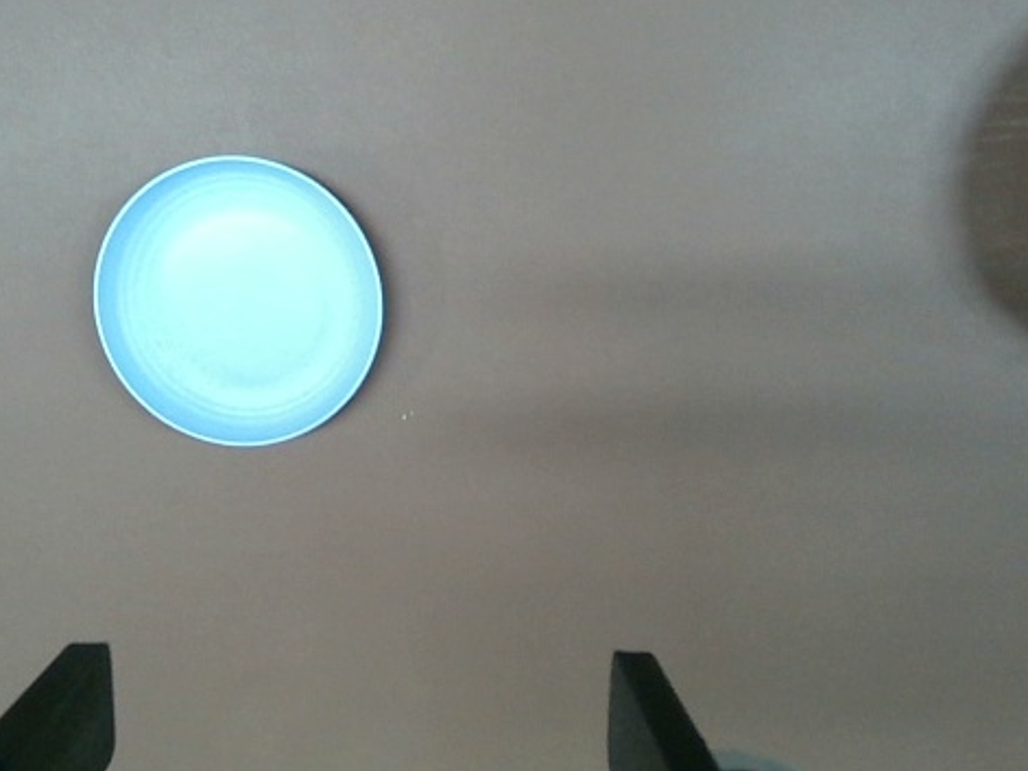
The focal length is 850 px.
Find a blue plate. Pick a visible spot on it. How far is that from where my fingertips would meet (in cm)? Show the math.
Where the fingertips would meet: pixel (361, 700), depth ≈ 16.4 cm
Blue plate: pixel (241, 298), depth ≈ 59.4 cm
Ahead = object depth - fingertip depth = 59.4 - 16.4 = 43.0 cm
Right of the fingertips ≈ -11.2 cm
Down from the fingertips ≈ -12.0 cm
Distance = √(ahead² + right² + down²) = √(43.0² + (-11.2)² + (-12.0)²) = 46.0 cm
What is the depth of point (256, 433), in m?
0.602
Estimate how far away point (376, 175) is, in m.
0.580
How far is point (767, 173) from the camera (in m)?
0.570
